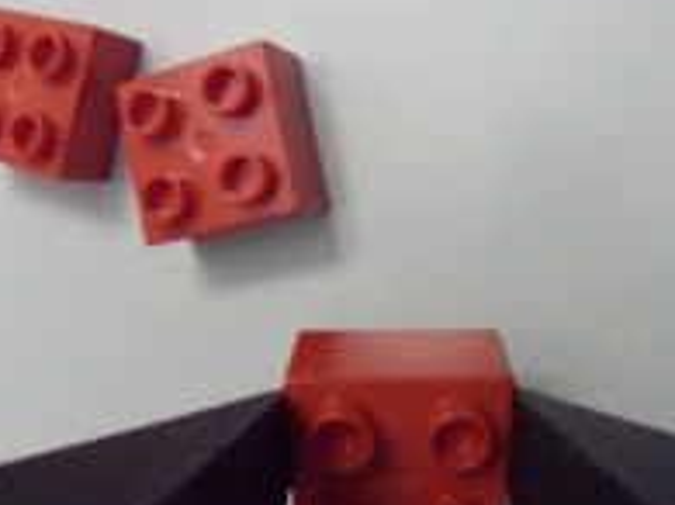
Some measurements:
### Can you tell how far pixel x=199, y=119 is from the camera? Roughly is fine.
14 centimeters

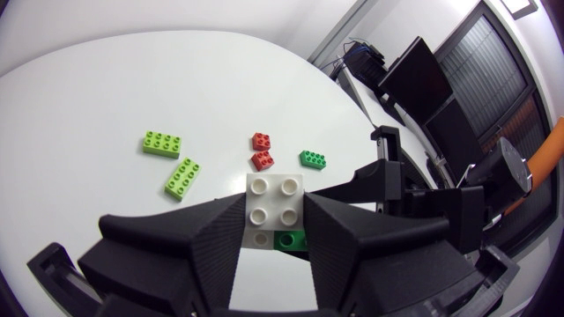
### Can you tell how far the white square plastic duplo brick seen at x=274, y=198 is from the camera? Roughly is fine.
10 centimeters

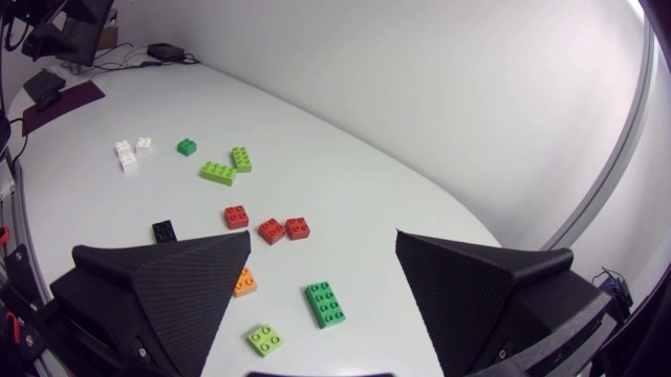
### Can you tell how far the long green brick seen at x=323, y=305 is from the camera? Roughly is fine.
28 centimeters

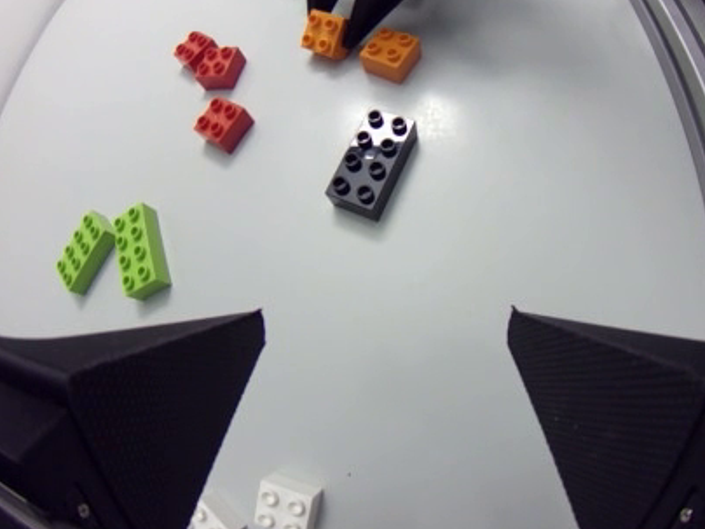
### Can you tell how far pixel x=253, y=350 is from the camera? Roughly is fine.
11 centimeters

